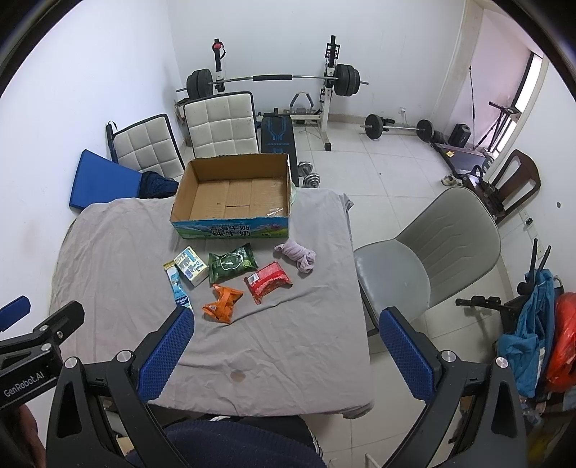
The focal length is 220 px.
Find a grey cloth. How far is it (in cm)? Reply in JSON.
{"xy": [119, 252], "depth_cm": 61.6}
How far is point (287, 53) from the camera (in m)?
1.526
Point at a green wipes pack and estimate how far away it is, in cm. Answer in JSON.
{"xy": [232, 266], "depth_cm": 59.0}
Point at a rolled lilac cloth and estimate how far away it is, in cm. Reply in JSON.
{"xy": [297, 256], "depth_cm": 61.2}
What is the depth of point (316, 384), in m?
0.458
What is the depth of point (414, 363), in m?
0.077
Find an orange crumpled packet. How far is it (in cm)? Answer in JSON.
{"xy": [222, 302], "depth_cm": 52.6}
